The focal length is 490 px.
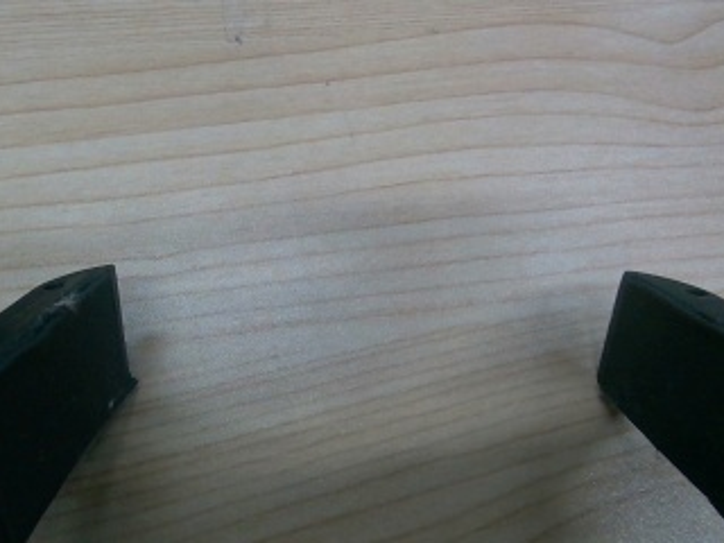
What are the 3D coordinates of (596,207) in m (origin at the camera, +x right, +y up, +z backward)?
(0.059, 0.016, -0.131)

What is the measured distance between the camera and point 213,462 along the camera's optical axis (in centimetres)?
9.8

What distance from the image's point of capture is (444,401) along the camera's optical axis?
10.8 cm

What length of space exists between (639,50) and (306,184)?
0.347ft

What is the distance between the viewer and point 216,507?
0.095m

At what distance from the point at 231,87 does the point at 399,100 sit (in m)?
0.047

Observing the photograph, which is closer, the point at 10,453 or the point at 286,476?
the point at 10,453

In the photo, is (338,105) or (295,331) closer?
(295,331)

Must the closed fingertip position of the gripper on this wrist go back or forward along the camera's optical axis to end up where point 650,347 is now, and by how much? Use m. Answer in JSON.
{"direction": "back", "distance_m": 0.031}

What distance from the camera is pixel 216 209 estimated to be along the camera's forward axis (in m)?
0.120

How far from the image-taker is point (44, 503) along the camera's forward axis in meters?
0.064

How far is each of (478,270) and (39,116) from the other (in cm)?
12.2

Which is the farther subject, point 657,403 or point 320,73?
point 320,73

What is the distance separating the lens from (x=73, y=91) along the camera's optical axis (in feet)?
0.421

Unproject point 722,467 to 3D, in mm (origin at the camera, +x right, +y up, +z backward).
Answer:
(50, -27, -73)

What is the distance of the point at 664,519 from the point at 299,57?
14.1cm

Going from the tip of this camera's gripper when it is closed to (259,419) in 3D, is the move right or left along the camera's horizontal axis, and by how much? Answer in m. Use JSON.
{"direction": "left", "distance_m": 0.021}

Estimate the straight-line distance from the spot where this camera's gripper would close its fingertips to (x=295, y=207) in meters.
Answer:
0.030

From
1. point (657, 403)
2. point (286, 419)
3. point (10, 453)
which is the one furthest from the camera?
point (286, 419)

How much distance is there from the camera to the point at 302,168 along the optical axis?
12.7cm

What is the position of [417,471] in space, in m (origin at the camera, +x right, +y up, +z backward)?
(0.011, -0.041, -0.102)

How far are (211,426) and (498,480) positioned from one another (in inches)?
2.38

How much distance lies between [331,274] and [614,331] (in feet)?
0.193

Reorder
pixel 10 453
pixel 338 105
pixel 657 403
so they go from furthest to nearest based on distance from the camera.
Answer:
pixel 338 105 > pixel 657 403 > pixel 10 453

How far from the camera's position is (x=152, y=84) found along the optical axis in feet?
0.433

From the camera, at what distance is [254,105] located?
0.133m

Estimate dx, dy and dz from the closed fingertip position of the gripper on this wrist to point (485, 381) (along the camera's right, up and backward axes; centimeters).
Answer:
(2.8, -1.7, 0.3)
